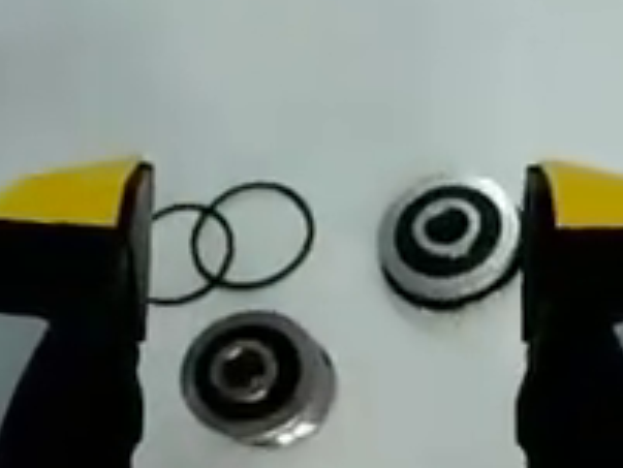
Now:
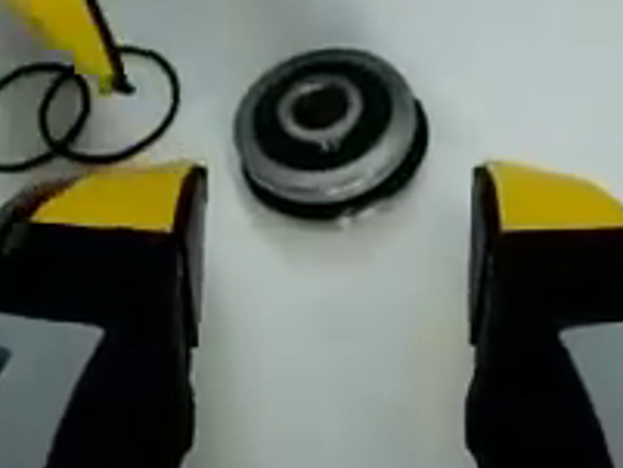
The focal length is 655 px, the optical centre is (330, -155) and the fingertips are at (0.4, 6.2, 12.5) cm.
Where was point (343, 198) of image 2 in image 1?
[471, 293]
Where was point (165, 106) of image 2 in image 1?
[303, 233]
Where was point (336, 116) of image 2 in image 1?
[460, 232]
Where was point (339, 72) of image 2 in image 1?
[458, 196]
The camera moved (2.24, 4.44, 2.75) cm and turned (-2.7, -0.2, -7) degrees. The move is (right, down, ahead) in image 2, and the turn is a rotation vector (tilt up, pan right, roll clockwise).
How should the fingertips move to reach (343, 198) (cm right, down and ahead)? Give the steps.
In image 1: (471, 293)
Lens distortion: too large to triangulate
Estimated depth ≈ 12.2 cm
Right of the camera ≈ 0.3 cm
Down from the camera ≈ 7.3 cm
From the fingertips = (right, down, depth) − fingertips = (0.3, 7.3, 12.2) − (0.4, 6.2, 12.5) = (-0.1, 1.1, -0.3) cm
Between the fingers? maybe
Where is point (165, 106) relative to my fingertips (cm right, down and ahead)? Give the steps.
In image 1: (303, 233)
Lens distortion: noticeable, but triangulation still works here
Corrected for the turn = (303, 233) rotated by (2.7, 0.2, 7) degrees = (262, 187)
Disparity in x = 262 − 165 = 97 px
Pixels from centre = 262 − 330 = -68 px
Depth = (focal length × move right − pixels from centre × move ahead) ÷ disparity = (655 × 2.24 − (-68) × 2.75) ÷ 97 = (1467.2 − (-187)) ÷ 97 = 1654.2 ÷ 97 = 17.1 cm
Right of the camera ≈ -4.7 cm
Down from the camera ≈ 7.4 cm
From the fingertips = (right, down, depth) − fingertips = (-4.7, 7.4, 17.1) − (0.4, 6.2, 12.5) = (-5.1, 1.2, 4.6) cm
Between the fingers? no
